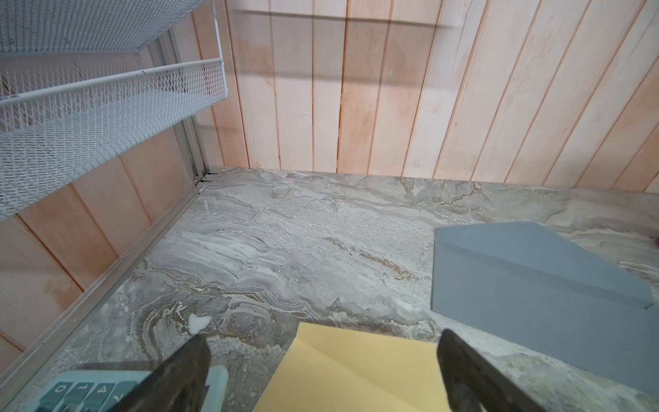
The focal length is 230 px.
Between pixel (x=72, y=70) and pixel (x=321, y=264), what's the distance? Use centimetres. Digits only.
30.3
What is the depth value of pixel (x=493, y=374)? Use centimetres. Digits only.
6.9
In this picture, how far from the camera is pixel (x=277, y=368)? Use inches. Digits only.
7.4
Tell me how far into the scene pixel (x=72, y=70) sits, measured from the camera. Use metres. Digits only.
0.218
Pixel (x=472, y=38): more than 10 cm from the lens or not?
yes
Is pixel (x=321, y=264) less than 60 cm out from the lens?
yes
